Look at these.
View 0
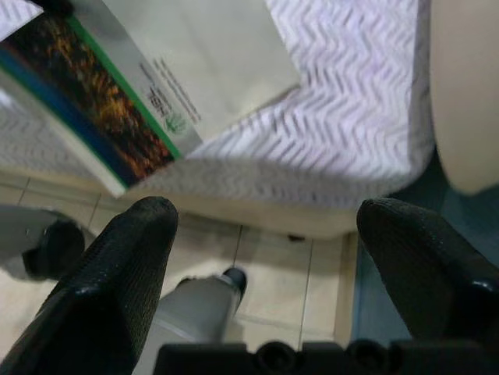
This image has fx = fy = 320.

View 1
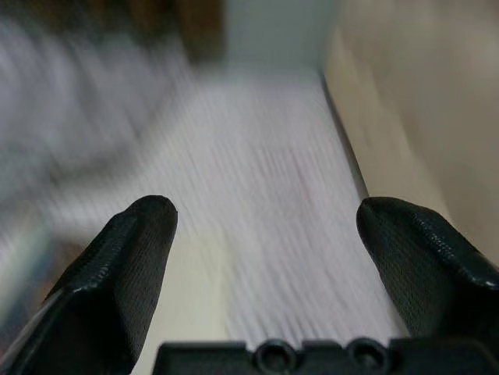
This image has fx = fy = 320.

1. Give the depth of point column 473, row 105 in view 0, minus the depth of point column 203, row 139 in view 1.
-0.395m
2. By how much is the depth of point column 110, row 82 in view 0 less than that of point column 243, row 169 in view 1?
0.249m
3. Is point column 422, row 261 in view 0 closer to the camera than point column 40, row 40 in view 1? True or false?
True
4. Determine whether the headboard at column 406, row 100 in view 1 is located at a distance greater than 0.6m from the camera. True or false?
False
